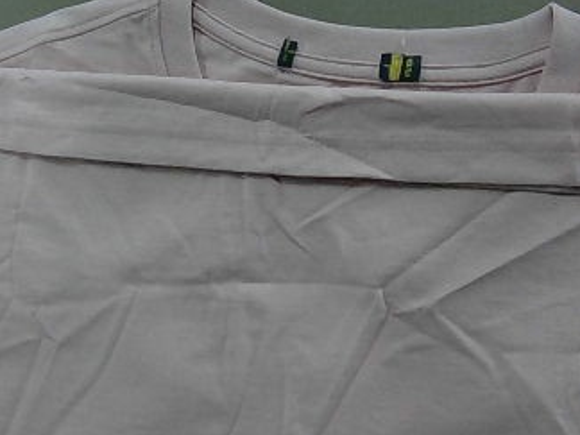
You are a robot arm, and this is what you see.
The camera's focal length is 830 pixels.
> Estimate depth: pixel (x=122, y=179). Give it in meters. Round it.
approximately 0.39 m
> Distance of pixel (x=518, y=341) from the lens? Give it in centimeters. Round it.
approximately 33 cm
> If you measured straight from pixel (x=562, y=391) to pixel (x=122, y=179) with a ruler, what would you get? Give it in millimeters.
approximately 211 mm
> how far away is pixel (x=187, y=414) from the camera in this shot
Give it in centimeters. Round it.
approximately 37 cm
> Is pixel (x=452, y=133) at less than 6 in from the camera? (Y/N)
N
